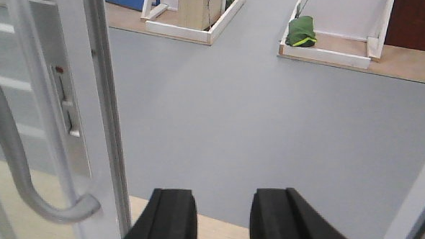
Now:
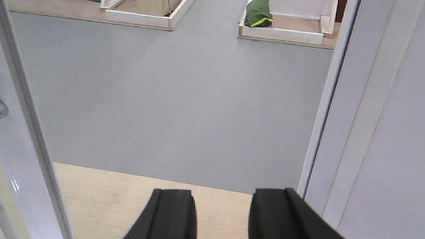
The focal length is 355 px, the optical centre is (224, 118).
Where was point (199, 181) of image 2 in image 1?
[230, 218]
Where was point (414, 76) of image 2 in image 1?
out of view
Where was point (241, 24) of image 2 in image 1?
[282, 43]
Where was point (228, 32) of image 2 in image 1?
[268, 50]
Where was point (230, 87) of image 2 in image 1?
[267, 112]
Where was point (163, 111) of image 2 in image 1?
[196, 134]
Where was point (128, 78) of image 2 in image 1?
[163, 95]
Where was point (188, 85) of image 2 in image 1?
[223, 106]
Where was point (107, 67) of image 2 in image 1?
[143, 81]
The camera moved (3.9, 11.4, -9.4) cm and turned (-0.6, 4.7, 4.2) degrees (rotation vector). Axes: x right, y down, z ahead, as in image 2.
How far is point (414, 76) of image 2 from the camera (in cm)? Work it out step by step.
In image 1: out of view, so can't triangulate
Estimated depth ≈ 37.7 cm
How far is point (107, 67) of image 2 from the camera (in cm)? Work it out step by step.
In image 1: (143, 81)
Lens distortion: small
Without the rotation = (143, 81) rotated by (0.6, -4.7, -4.2) degrees = (109, 84)
Shift in y = 84 − 67 = 17 px
Pixels from centre = 84 − 118 = -34 px
Depth = (focal length × move down − pixels from centre × move ahead) / shift = (355 × 11.4 − (-34) × (-9.4)) / 17 = (4047 − 319.6) / 17 = 3727.4 / 17 = 219.3 cm
